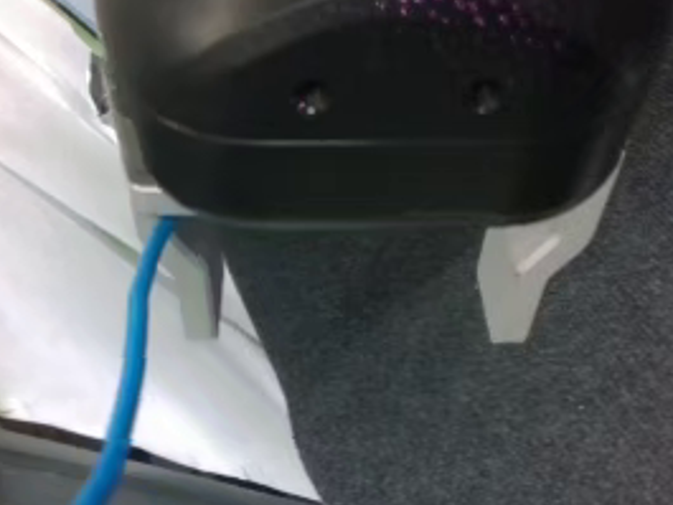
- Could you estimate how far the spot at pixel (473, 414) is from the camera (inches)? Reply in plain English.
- The z-distance from the camera to the spot at pixel (473, 414) is 20.2 in.
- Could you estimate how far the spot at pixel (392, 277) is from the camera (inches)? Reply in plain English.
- The z-distance from the camera to the spot at pixel (392, 277) is 24.3 in.
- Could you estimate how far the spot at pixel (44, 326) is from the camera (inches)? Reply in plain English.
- The z-distance from the camera to the spot at pixel (44, 326) is 14.6 in.
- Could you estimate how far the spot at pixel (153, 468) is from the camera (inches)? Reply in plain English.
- The z-distance from the camera to the spot at pixel (153, 468) is 14.7 in.
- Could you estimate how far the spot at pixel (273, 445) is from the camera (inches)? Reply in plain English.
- The z-distance from the camera to the spot at pixel (273, 445) is 20.6 in.
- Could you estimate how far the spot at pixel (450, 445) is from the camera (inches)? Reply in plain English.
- The z-distance from the camera to the spot at pixel (450, 445) is 20.2 in.
